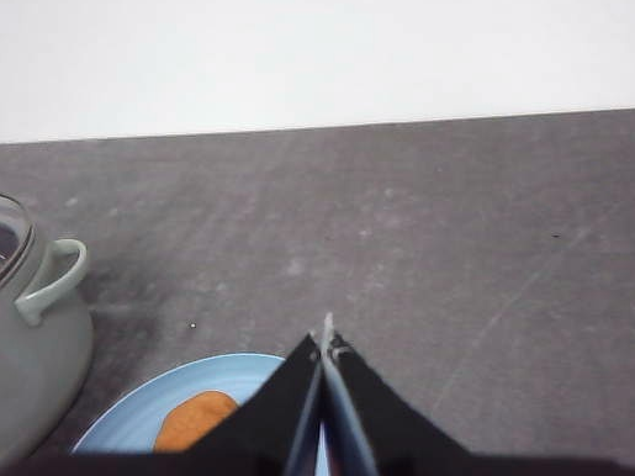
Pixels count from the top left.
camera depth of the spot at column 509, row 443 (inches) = 14.2
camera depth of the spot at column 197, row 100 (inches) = 33.5
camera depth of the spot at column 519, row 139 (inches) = 27.2
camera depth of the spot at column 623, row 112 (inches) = 27.9
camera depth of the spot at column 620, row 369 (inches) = 15.4
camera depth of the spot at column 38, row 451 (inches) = 16.3
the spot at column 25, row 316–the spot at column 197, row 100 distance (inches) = 21.6
